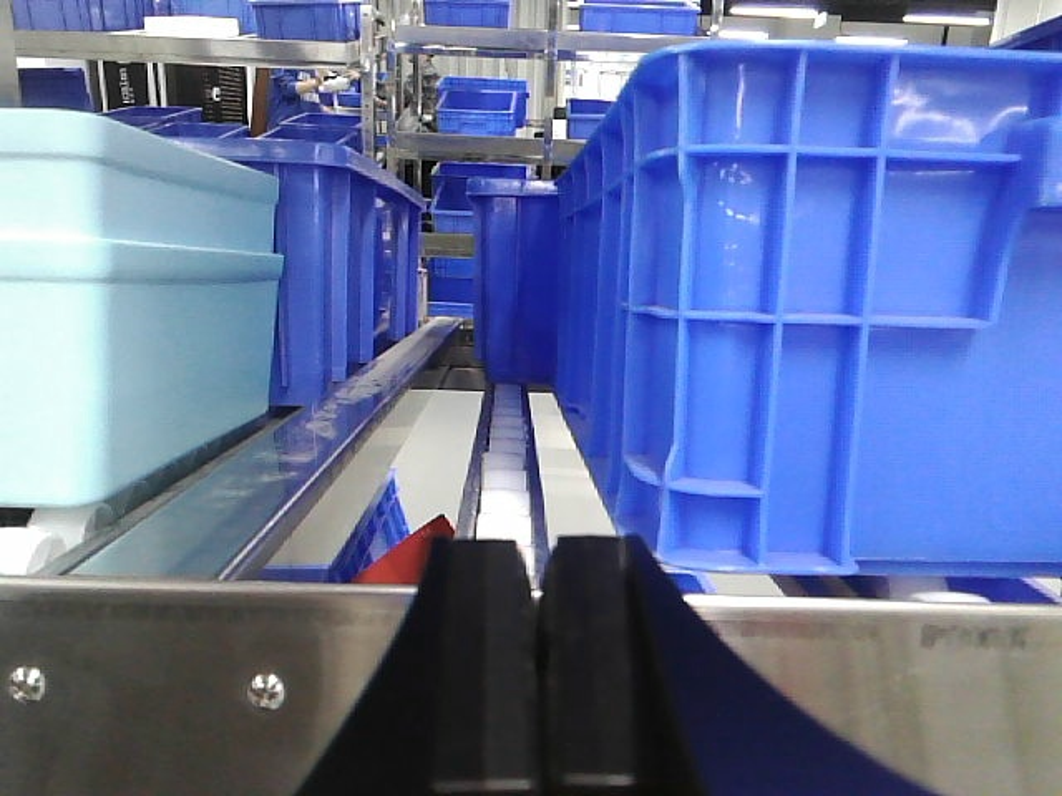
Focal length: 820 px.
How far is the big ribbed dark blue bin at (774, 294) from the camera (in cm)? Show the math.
Real size ≈ 16.9 cm
Endpoints: (772, 572), (777, 41)
Size in the image = sqrt((777 - 772)^2 + (572 - 41)^2) = 531 px
Depth = focal length * real size / size in the image = 820 * 16.9 / 531 = 26.1 cm
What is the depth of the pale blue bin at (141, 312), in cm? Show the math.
Real size ≈ 14.2 cm
Endpoints: (141, 131), (141, 478)
Size in the image = 478 - 131 = 347 px
Depth = focal length * real size / size in the image = 820 * 14.2 / 347 = 33.6 cm
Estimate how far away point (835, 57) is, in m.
0.252
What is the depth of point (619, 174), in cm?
34.6
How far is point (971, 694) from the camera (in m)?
0.211
